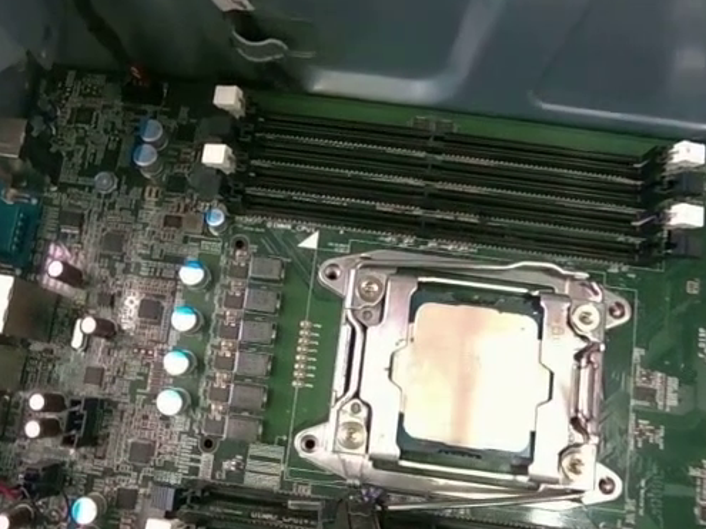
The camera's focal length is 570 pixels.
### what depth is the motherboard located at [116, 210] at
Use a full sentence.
The motherboard located at [116, 210] has a depth from the camera of 192 millimeters.

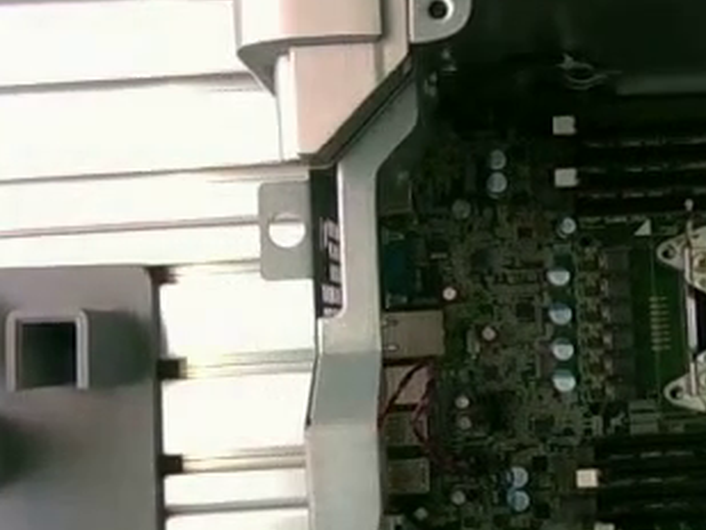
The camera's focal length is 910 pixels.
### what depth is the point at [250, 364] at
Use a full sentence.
The point at [250, 364] has a depth from the camera of 387 millimeters.

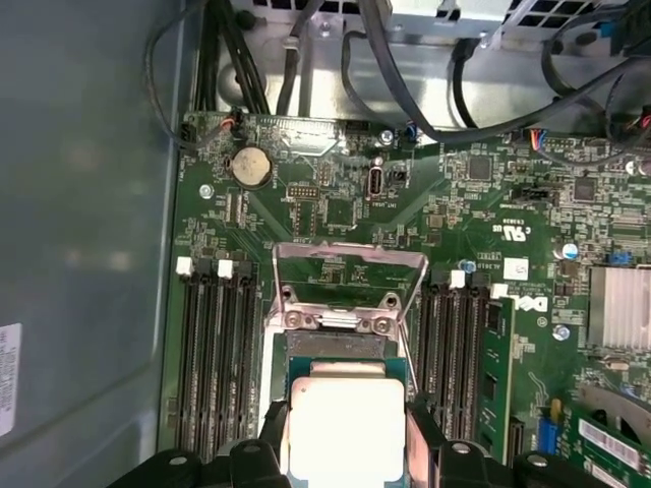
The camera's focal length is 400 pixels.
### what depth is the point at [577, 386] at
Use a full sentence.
The point at [577, 386] has a depth from the camera of 216 millimeters.

